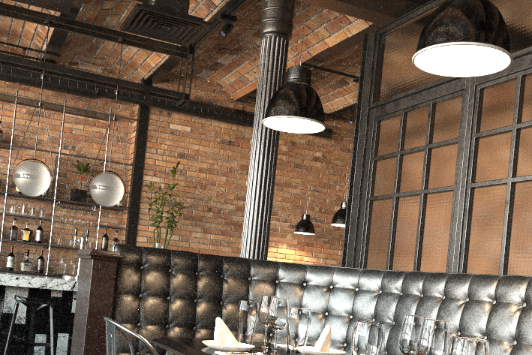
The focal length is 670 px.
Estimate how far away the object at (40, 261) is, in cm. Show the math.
Edge pixels: (42, 249), (40, 273)
True size ≈ 30.4 cm
Apparent size = √((42 - 40)² + (273 - 249)²) = 24 px
Depth = focal length · true size / apparent size = 670 · 30.4 / 24 = 848.7 cm
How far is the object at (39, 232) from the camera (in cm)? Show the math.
Edge pixels: (39, 220), (39, 243)
True size ≈ 28.0 cm
Apparent size = 243 - 220 = 23 px
Depth = focal length · true size / apparent size = 670 · 28.0 / 23 = 815.7 cm
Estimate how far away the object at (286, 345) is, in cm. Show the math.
Edge pixels: (275, 345), (313, 346)
True size ≈ 18.8 cm
Apparent size = √((313 - 275)² + (346 - 345)²) = 38 px
Depth = focal length · true size / apparent size = 670 · 18.8 / 38 = 331.5 cm
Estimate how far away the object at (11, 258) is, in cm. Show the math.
Edge pixels: (11, 246), (11, 271)
True size ≈ 30.0 cm
Apparent size = 271 - 246 = 25 px
Depth = focal length · true size / apparent size = 670 · 30.0 / 25 = 804.0 cm
